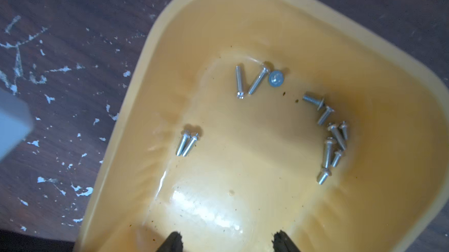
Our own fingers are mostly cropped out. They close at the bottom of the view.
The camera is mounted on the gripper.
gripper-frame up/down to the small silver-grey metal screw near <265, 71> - Up: 7.7 cm
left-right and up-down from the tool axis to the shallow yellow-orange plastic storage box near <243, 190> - Right: 1.7 cm, then down: 2.3 cm
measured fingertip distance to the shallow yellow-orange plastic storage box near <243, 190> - 7.6 cm
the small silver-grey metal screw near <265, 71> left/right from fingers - Right: 3.2 cm
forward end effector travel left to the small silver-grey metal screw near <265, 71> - 8.9 cm
